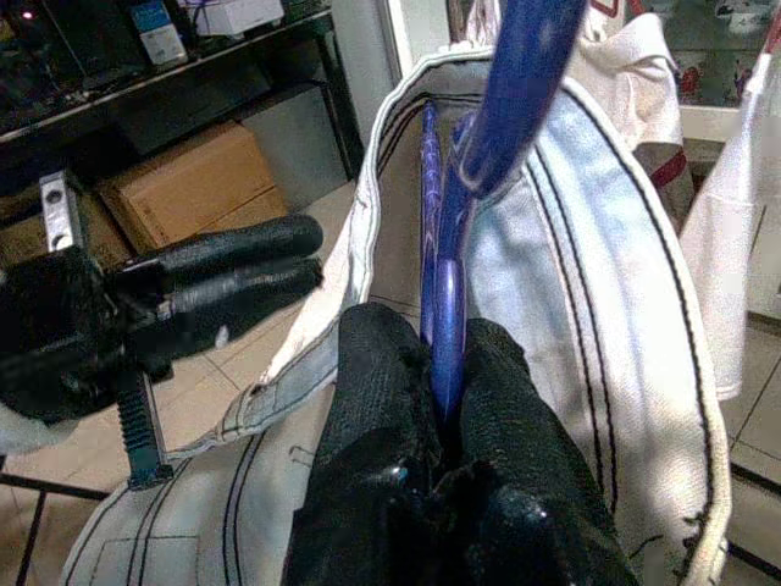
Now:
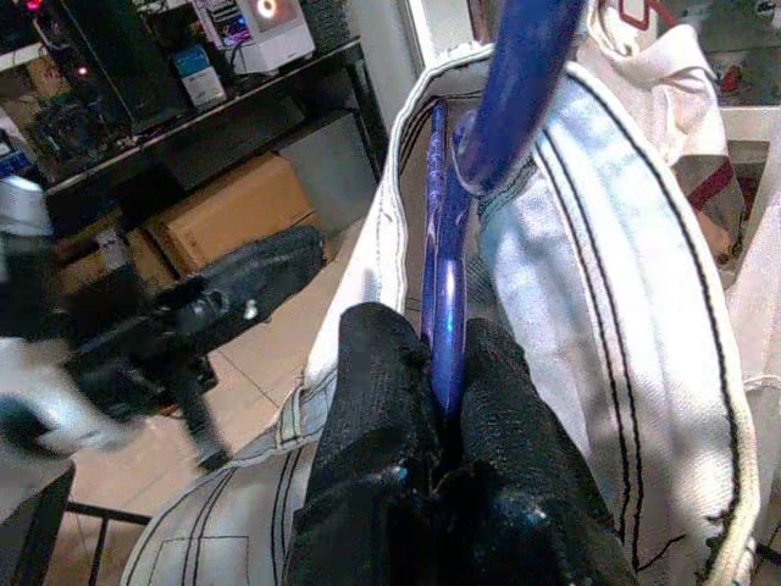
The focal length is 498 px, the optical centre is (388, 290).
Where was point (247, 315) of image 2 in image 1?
moved
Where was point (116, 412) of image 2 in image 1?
moved
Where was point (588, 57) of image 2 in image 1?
hidden
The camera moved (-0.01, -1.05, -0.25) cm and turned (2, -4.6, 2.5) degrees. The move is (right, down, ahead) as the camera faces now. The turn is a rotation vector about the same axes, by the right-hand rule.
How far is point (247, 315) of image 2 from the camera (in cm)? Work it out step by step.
Match in image 1: it moved, so can't triangulate
Depth by eye: about 21.9 cm
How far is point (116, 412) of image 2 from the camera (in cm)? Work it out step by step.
Match in image 1: it moved, so can't triangulate
Depth by eye: about 20.3 cm
